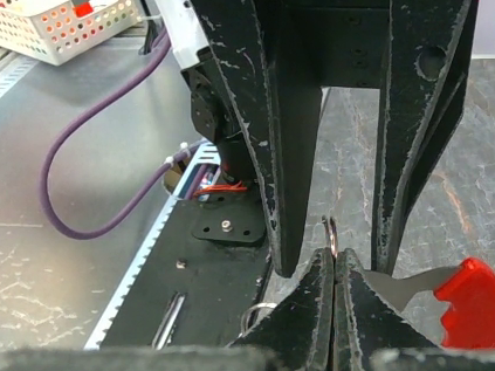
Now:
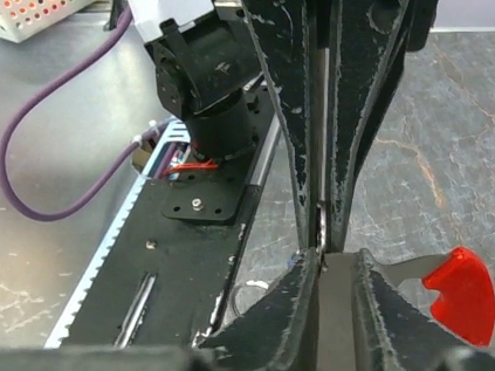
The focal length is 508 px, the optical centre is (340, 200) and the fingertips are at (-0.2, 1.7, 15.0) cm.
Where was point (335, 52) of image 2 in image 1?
[384, 96]
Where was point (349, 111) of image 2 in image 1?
[396, 152]
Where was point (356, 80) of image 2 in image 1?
[403, 123]
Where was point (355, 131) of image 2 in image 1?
[402, 171]
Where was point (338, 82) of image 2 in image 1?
[387, 124]
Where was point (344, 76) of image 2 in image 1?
[392, 119]
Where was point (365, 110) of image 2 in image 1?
[413, 152]
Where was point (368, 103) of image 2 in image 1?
[414, 145]
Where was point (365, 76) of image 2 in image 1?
[412, 120]
